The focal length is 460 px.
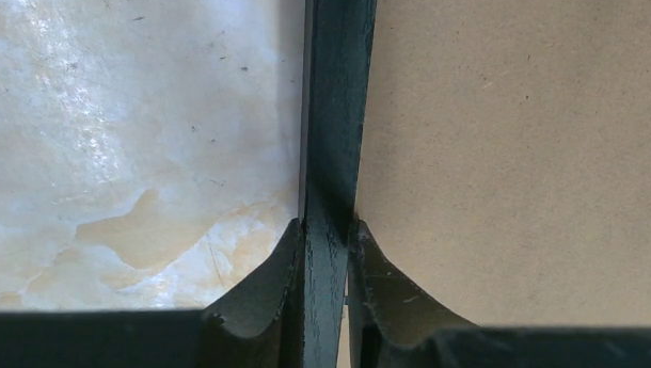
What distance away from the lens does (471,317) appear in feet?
0.62

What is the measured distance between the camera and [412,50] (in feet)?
0.40

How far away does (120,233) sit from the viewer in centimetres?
14.9

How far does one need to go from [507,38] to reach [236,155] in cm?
8.4

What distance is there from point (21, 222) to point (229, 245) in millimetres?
64

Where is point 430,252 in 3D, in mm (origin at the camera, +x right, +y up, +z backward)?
(37, -24, -164)

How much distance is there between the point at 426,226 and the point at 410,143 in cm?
3.4

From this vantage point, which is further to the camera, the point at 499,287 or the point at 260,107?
the point at 499,287

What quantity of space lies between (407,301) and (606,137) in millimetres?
105

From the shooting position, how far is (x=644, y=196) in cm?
16.5

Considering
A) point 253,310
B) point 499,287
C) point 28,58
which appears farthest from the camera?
point 499,287

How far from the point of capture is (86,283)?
15.9cm

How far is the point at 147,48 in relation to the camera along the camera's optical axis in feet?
0.39

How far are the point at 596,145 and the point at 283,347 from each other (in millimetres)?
132

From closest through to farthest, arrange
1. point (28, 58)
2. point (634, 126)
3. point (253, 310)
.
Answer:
point (253, 310) < point (28, 58) < point (634, 126)

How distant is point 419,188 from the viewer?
0.15 meters

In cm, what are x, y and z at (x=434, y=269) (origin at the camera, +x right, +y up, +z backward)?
(4.0, -3.1, -17.0)

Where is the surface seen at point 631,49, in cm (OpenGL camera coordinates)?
(8.9, 3.9, -13.1)

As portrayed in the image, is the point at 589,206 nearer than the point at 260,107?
No

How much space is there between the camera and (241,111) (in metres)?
0.13

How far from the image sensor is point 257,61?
0.409ft

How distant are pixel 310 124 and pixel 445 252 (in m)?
0.07

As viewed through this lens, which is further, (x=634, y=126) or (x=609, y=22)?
(x=634, y=126)
